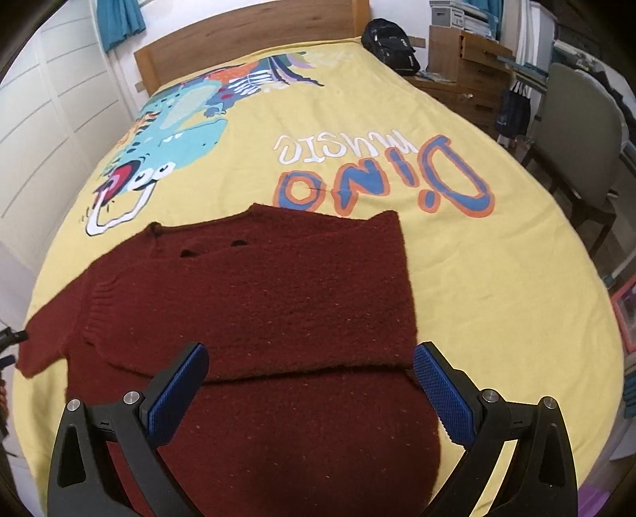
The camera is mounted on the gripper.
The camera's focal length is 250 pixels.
> Please tell me whether the cartoon dinosaur at pixel 174,135 or the point at 418,407 is farther from the camera.
cartoon dinosaur at pixel 174,135
> Please tell me whether the point at 419,164 or the bed at pixel 496,278 is farther from the camera.
point at 419,164
> Please tell me whether the sweater at pixel 254,302 or the point at 470,177 is farther from the camera.
point at 470,177
> Please tell me whether the point at 266,192 or the point at 170,401 is farther from the camera.
point at 266,192
> Please tell me whether the point at 313,185 or the point at 453,397 is farther from the camera.
point at 313,185
> how far the bed at pixel 496,278 from the sweater at pixel 254,302
(Unit: centimetres)
28.1
> what's the real distance the cartoon dinosaur at pixel 174,135 to the point at 419,164
(Unit: centimetres)
72.9
